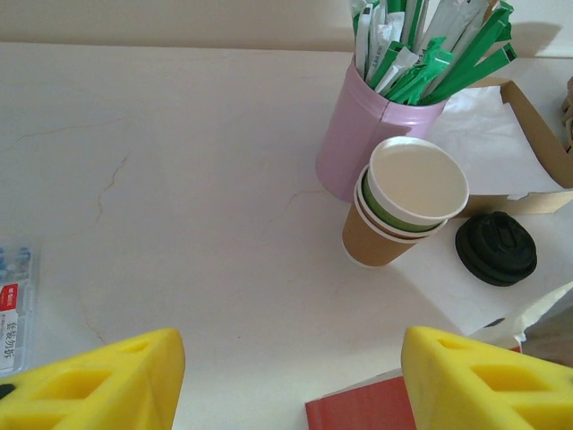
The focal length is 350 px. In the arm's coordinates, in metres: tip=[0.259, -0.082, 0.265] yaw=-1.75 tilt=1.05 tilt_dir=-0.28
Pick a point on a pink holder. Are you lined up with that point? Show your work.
Pink holder: at (364, 120)
Spot straight below the gripper: (244, 419)
Gap right in the image ≈ 0.092 m
Gap up in the image ≈ 0.241 m
Image right, in the arm's axes = (cos(yaw), sin(yaw)) = (cos(-1.75), sin(-1.75)) = (-0.178, -0.984)
Image up, in the arm's axes = (-sin(yaw), cos(yaw)) = (0.984, -0.178)
Move = gap right × image right + gap up × image up = 0.092 × (-0.178, -0.984) + 0.241 × (0.984, -0.178) = (0.221, -0.133) m
New position = tip + move = (0.259, -0.082) + (0.221, -0.133) = (0.480, -0.215) m
Length of the move = √(0.221² + (-0.133)²) = 0.258 m
Lined up (within 0.02 m)? 0.258 ≥ 0.02, so no
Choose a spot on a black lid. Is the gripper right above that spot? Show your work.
Black lid: at (494, 246)
Spot straight below the gripper: (244, 419)
Gap right in the image ≈ 0.269 m
Gap up in the image ≈ 0.169 m
Image right, in the arm's axes = (cos(yaw), sin(yaw)) = (cos(-1.75), sin(-1.75)) = (-0.178, -0.984)
Image up, in the arm's axes = (-sin(yaw), cos(yaw)) = (0.984, -0.178)
Move = gap right × image right + gap up × image up = 0.269 × (-0.178, -0.984) + 0.169 × (0.984, -0.178) = (0.118, -0.295) m
New position = tip + move = (0.259, -0.082) + (0.118, -0.295) = (0.377, -0.377) m
Length of the move = √(0.118² + (-0.295)²) = 0.318 m
Lined up (within 0.02 m)? 0.318 ≥ 0.02, so no
